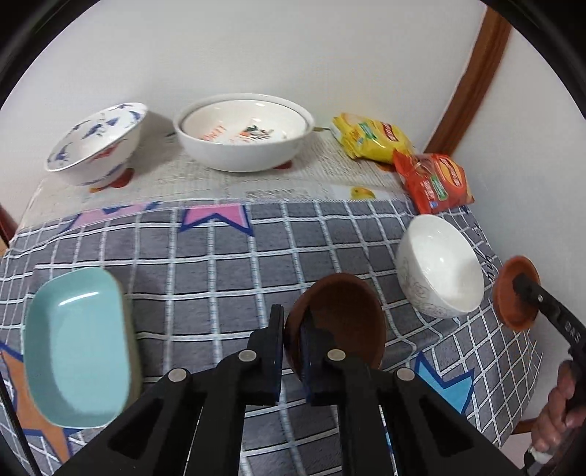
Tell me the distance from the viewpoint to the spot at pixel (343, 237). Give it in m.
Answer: 0.252m from the camera.
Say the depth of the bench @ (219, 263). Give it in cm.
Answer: It's 21.1cm away.
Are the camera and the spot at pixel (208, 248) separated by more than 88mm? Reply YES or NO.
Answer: YES
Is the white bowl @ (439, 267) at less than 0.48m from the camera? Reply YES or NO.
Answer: YES
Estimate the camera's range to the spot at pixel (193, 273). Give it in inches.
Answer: Approximately 7.9in.
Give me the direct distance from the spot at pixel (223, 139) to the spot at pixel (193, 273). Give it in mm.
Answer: That's roughly 226mm.
